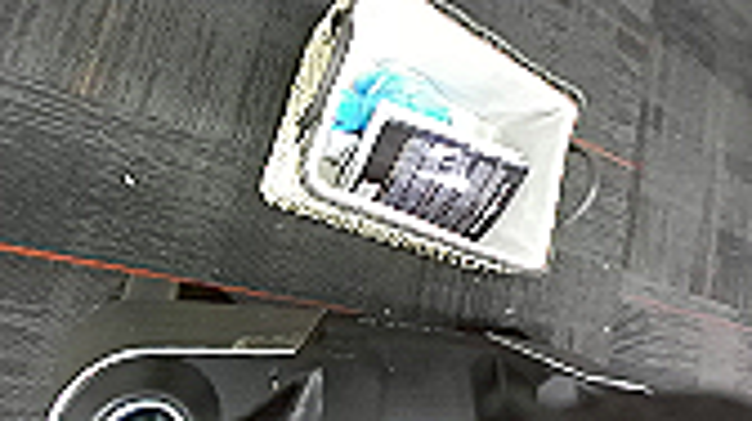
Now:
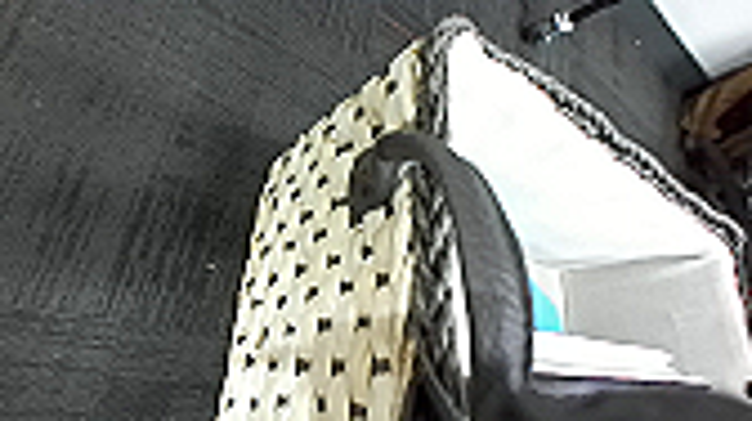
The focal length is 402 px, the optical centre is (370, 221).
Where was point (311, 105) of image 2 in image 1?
out of view
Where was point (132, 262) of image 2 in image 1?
[248, 104]
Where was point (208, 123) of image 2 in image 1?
out of view
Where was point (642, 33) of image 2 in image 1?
out of view
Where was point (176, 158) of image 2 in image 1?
[277, 27]
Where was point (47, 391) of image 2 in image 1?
[199, 188]
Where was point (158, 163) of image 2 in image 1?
[264, 30]
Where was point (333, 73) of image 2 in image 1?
out of view
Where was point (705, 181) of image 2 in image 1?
out of view
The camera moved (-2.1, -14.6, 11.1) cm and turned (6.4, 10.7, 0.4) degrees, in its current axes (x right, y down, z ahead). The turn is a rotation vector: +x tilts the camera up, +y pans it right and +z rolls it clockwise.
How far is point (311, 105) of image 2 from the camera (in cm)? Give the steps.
Same point in image 1: out of view, so can't triangulate
Estimated depth ≈ 59.8 cm
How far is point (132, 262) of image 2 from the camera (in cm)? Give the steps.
Same point in image 1: (248, 104)
Lens distortion: small
Corrected for the turn = (248, 104) rotated by (-6.4, -10.7, -0.4) degrees = (164, 146)
Parallax in y = 146 - 262 = -116 px
Pixels from centre = 146 - 221 = -75 px
Depth = (focal length * move down - pixels from centre * move ahead) / parallax = (402 * (-14.6) - (-75) * 11.1) / (-116) = (-5869.2 - (-832.5)) / (-116) = -5036.7 / (-116) = 43.4 cm
